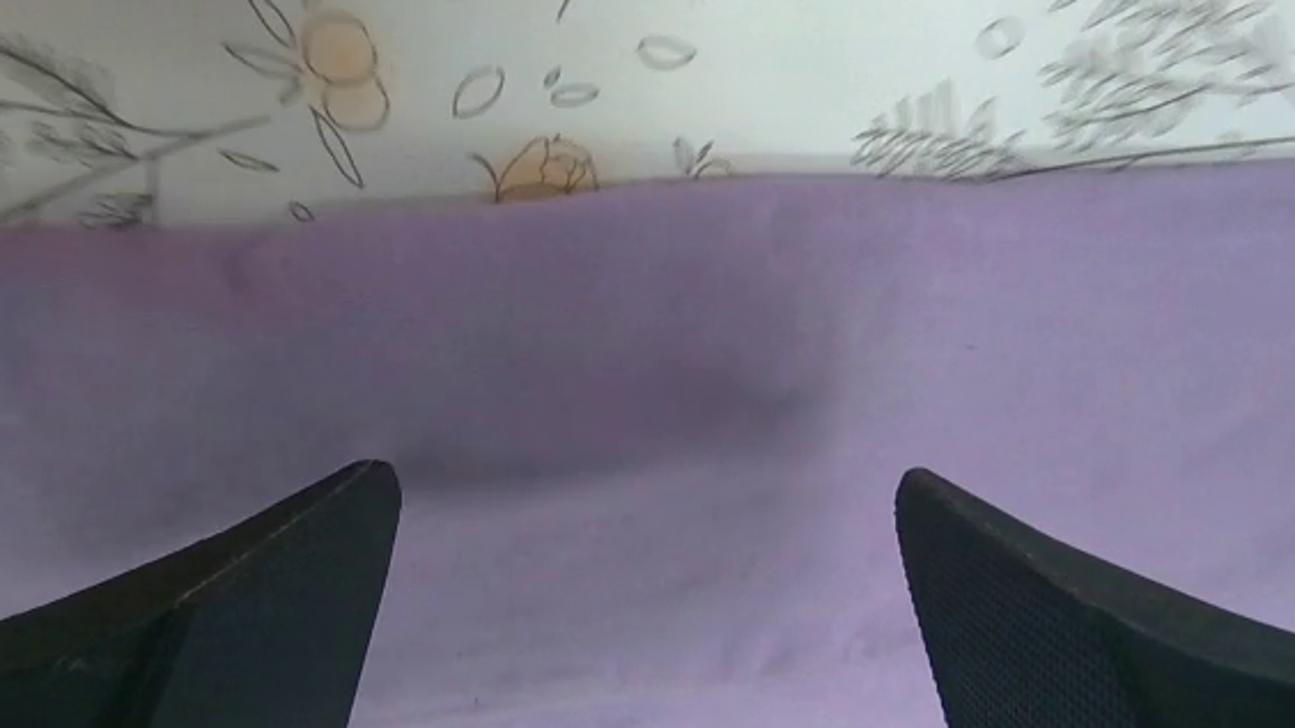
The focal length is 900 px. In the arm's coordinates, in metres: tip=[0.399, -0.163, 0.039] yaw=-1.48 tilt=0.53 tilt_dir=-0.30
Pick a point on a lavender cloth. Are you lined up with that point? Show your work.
Lavender cloth: at (648, 701)
Where the gripper would land: (613, 424)
Gap right in the picture ~ 0.008 m
Gap up in the picture ~ -0.071 m
Picture right, in the arm's axes = (cos(yaw), sin(yaw)) = (cos(-1.48), sin(-1.48)) = (0.091, -0.996)
Picture up, in the arm's axes = (-sin(yaw), cos(yaw)) = (0.996, 0.091)
Move = gap right * picture right + gap up * picture up = 0.008 * (0.091, -0.996) + (-0.071) * (0.996, 0.091) = (-0.070, -0.014) m
New position = tip + move = (0.399, -0.163) + (-0.070, -0.014) = (0.329, -0.177) m
Distance to move = sqrt((-0.070)**2 + (-0.014)**2) = 0.071 m
Lined up (within 0.02 m)? 0.071 >= 0.02, so no
